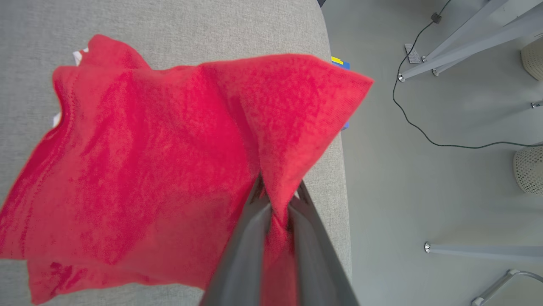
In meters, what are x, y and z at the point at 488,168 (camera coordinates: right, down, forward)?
(1.182, 0.088, 1.076)

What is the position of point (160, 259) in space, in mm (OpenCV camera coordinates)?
(-78, 77, 146)

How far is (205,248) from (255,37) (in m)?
0.220

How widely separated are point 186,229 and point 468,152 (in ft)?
4.778

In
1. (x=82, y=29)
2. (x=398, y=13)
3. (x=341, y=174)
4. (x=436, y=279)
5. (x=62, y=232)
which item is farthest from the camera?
(x=398, y=13)

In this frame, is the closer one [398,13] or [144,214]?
[144,214]

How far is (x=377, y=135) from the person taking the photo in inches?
36.48

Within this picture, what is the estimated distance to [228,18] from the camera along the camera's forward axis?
0.746 ft

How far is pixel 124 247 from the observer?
0.144 metres

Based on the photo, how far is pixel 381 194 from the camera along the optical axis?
0.877m

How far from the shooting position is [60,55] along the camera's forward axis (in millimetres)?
161

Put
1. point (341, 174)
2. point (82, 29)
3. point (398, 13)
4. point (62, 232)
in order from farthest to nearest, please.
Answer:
point (398, 13), point (341, 174), point (82, 29), point (62, 232)

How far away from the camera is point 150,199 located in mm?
149

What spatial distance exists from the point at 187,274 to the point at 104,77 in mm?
151

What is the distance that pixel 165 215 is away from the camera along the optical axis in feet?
0.487

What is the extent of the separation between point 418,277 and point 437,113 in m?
0.802

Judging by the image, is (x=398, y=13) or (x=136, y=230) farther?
(x=398, y=13)

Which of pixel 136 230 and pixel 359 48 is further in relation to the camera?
pixel 359 48

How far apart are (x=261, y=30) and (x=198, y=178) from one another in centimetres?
18.9

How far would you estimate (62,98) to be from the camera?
0.455 ft

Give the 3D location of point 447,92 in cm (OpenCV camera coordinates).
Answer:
(97.3, -32.7, 110.9)

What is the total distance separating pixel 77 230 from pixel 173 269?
2.74 inches

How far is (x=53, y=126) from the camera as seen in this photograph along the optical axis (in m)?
0.152
